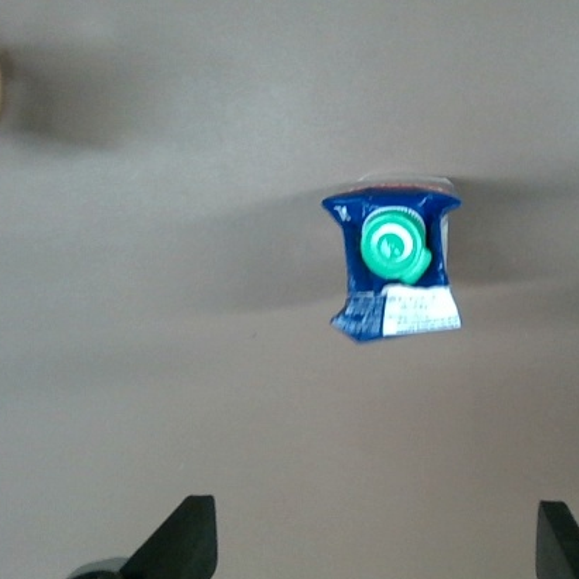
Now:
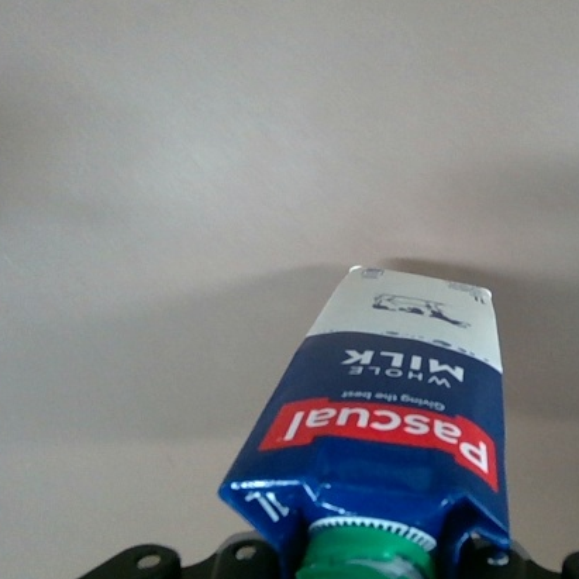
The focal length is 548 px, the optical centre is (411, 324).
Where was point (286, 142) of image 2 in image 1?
[338, 78]
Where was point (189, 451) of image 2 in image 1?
[268, 323]
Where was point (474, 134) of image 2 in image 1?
[476, 65]
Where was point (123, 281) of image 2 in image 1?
[218, 189]
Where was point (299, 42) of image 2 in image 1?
[346, 2]
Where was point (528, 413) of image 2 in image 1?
[525, 280]
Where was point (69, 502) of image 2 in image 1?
[177, 369]
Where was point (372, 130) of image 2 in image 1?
[401, 65]
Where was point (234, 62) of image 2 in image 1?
[299, 19]
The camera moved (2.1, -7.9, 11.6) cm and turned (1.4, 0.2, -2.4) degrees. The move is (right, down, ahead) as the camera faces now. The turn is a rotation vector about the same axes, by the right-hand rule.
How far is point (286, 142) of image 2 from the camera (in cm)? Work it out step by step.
Same point in image 1: (338, 78)
Lens distortion: small
With the camera's turn undone = (338, 78) rotated by (-1.4, -0.2, 2.4) degrees = (347, 91)
Shift in x = 347 - 286 = 61 px
Pixels from centre = 347 - 411 = -64 px
Depth = (focal length * move right - pixels from centre * move ahead) / shift = (548 * 2.1 - (-64) * 11.6) / 61 = (1150.8 - (-742.4)) / 61 = 1893.2 / 61 = 31.0 cm
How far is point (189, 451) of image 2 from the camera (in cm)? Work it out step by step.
Same point in image 1: (268, 323)
Lens distortion: small
With the camera's turn undone = (268, 323) rotated by (-1.4, -0.2, 2.4) degrees = (266, 330)
Shift in y = 330 - 451 = -121 px
Pixels from centre = 330 - 324 = 6 px
Depth = (focal length * move down - pixels from centre * move ahead) / shift = (548 * (-7.9) - 6 * 11.6) / (-121) = (-4329.2 - 69.6) / (-121) = -4398.8 / (-121) = 36.4 cm
